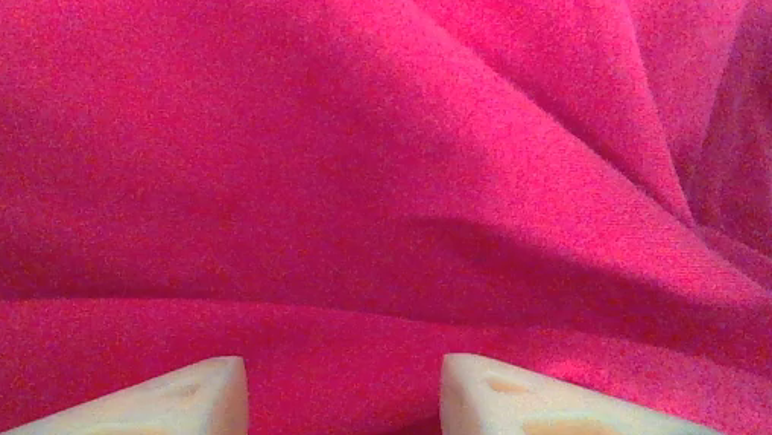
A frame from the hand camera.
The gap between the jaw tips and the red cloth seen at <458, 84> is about 0.065 m.
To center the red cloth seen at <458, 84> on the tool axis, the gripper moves 0.024 m right and 0.032 m up.
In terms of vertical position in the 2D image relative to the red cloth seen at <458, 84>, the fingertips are further down.
